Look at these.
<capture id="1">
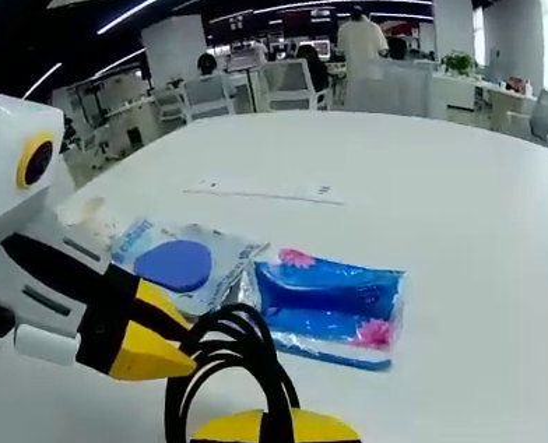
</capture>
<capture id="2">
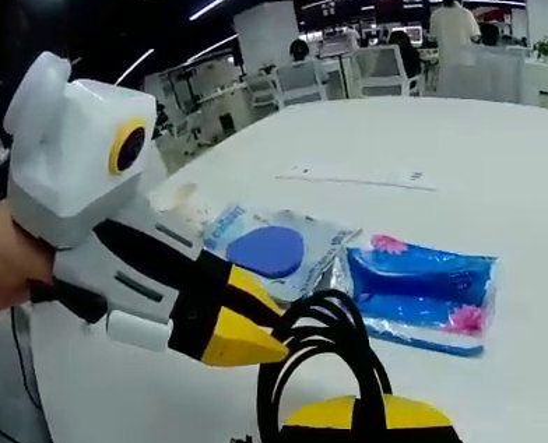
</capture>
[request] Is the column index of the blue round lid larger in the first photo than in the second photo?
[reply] no
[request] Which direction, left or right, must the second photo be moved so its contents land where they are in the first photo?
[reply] left
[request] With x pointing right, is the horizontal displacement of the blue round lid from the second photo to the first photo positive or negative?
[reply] negative
